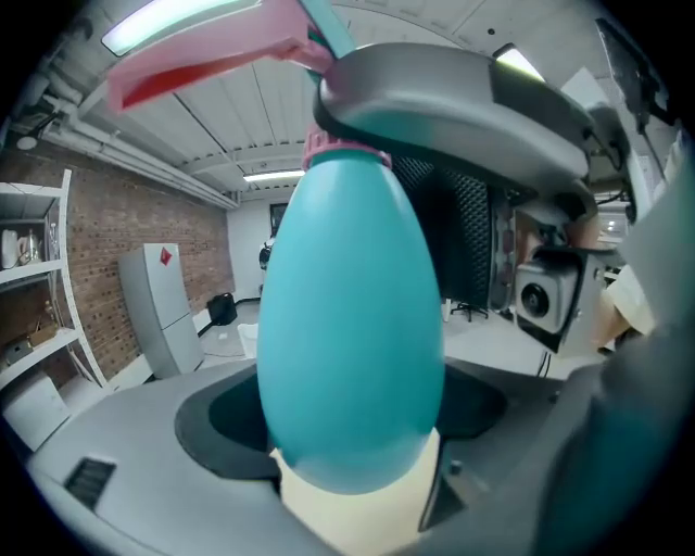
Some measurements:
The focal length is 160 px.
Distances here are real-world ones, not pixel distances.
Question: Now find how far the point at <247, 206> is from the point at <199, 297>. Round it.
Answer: They're about 273 centimetres apart.

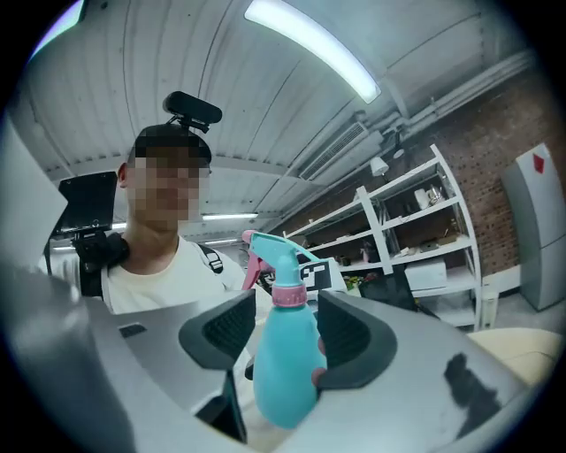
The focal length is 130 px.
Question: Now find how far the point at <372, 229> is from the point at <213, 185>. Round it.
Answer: They're about 271 centimetres apart.

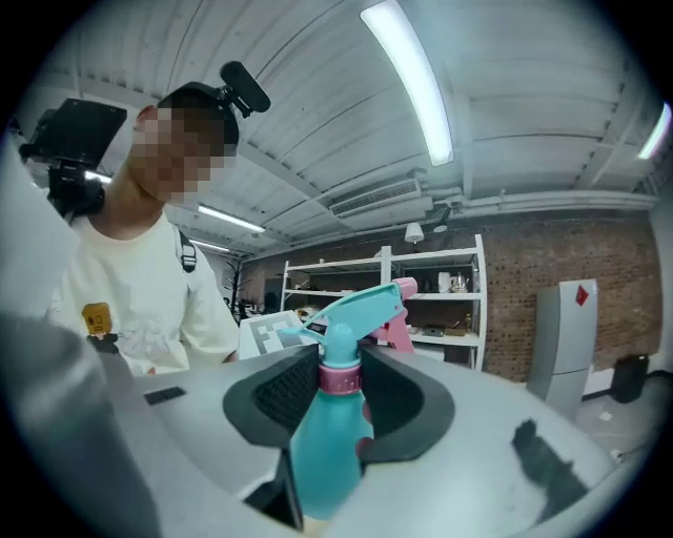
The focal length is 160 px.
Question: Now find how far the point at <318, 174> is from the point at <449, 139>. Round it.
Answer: They're about 161 centimetres apart.

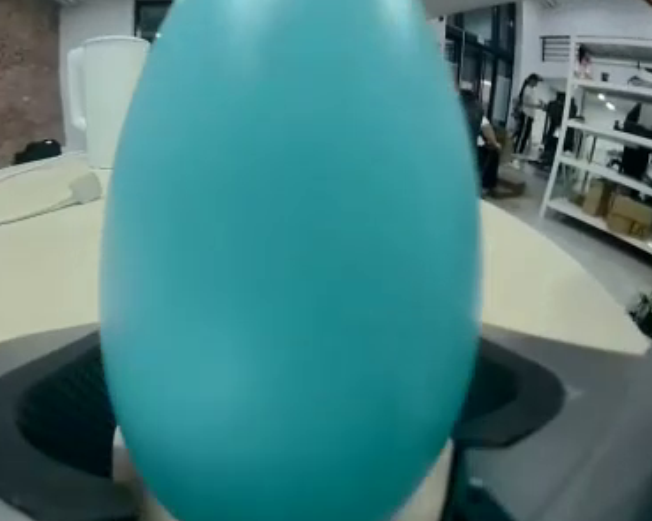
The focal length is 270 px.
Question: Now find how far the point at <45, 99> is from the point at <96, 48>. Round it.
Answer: They're about 404 centimetres apart.

